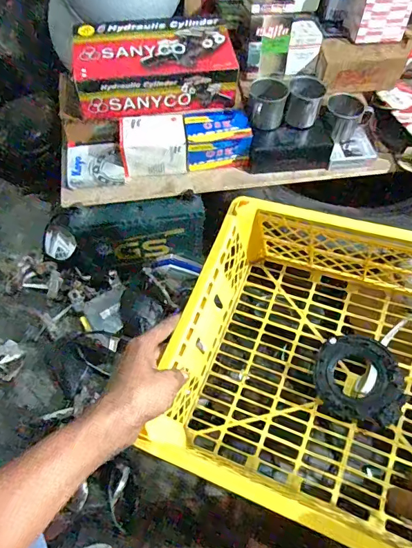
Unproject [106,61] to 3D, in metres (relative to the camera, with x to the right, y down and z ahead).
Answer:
(-0.158, -0.337, 0.663)

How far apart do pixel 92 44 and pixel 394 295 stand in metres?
0.60

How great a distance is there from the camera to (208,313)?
520 mm

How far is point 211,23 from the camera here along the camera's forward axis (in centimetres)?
72.4

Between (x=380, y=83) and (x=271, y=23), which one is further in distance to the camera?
(x=380, y=83)

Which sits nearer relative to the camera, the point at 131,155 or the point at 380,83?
the point at 131,155

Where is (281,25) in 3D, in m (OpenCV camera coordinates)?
(0.127, -0.417, 0.702)

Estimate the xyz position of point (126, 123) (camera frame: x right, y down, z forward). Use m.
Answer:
(-0.135, -0.258, 0.714)

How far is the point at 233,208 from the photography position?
529mm

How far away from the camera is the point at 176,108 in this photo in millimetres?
716

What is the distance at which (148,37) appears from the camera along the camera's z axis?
2.288 ft

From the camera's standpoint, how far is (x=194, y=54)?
26.91 inches

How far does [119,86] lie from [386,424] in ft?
2.02

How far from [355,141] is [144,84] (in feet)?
1.27

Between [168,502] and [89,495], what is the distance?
12.4 cm

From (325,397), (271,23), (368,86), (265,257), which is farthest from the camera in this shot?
(368,86)

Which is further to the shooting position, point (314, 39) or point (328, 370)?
point (314, 39)

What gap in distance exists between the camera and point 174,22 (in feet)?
2.34

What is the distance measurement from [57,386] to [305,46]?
0.76 metres

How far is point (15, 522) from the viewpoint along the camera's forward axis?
314mm

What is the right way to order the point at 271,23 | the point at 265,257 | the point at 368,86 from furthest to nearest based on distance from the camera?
1. the point at 368,86
2. the point at 271,23
3. the point at 265,257

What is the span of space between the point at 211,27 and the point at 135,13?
0.16 meters

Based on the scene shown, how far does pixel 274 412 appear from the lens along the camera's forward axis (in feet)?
1.76
